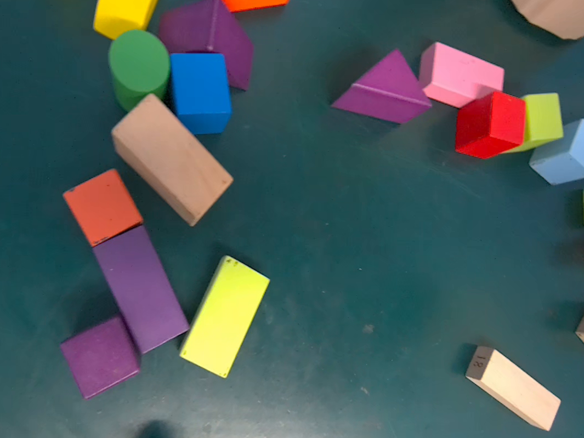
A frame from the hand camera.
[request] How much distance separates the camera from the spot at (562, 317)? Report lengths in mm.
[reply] 318 mm
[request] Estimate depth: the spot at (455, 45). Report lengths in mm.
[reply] 306 mm
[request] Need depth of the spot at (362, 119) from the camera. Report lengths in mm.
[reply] 269 mm
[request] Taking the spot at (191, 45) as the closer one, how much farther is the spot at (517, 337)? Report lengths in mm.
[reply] 90 mm
